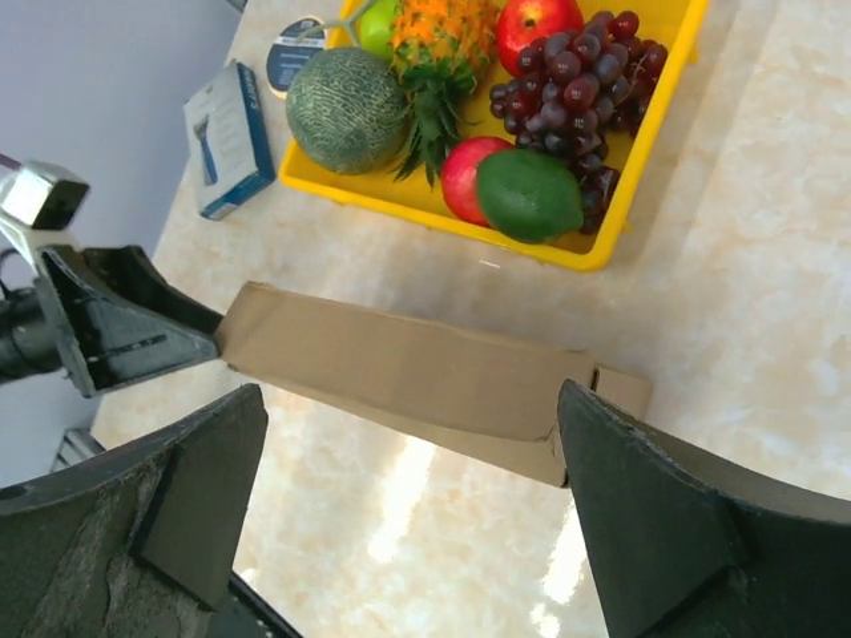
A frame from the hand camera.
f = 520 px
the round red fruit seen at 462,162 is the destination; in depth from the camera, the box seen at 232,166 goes closer
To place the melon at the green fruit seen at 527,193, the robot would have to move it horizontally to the right in the image.
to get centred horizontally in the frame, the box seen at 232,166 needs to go right.
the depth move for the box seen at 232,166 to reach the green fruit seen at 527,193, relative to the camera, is closer
